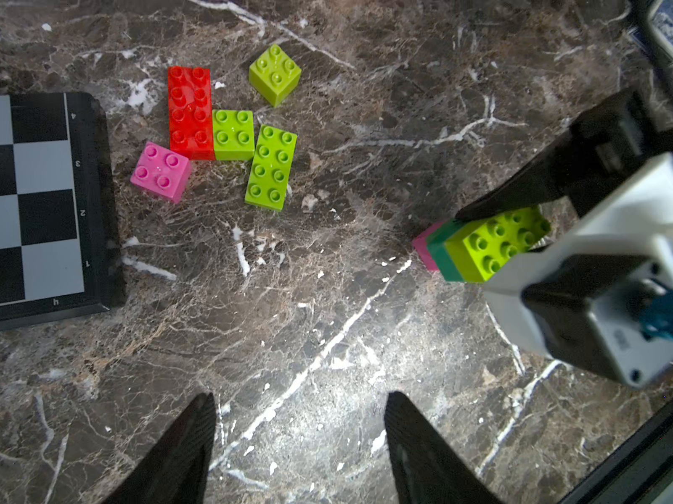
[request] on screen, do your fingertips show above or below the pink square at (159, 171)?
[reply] In the photo, the fingertips are below the pink square at (159, 171).
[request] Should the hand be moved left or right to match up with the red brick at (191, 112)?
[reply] I'd say left.
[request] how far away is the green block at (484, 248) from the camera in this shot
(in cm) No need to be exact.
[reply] About 18cm.
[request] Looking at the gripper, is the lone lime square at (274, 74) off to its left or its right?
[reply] Going by the photo, left.
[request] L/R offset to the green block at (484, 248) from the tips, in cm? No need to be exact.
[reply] Approximately 12cm to the right.
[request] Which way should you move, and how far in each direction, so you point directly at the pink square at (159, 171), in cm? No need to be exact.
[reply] 10cm to the left and 4cm up in the gripper frame.
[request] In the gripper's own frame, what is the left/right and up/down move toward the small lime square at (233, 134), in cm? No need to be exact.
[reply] Roughly 5cm to the left and 6cm up.
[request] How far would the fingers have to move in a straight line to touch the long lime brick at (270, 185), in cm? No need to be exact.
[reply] Estimated at 17cm.
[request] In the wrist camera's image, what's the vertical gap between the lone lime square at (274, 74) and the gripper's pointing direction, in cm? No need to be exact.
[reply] Nudge it 10cm up.
